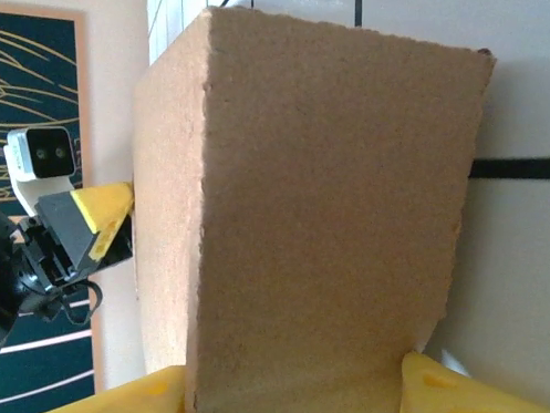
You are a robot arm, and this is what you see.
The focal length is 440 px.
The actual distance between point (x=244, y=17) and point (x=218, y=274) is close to 0.037 m.
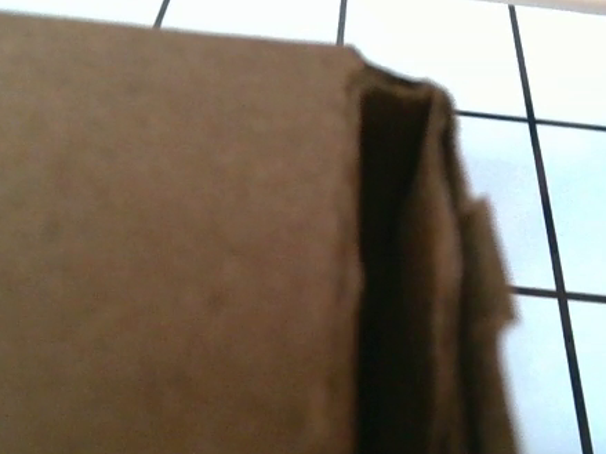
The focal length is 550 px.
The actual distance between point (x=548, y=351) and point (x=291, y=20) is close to 0.220 m.
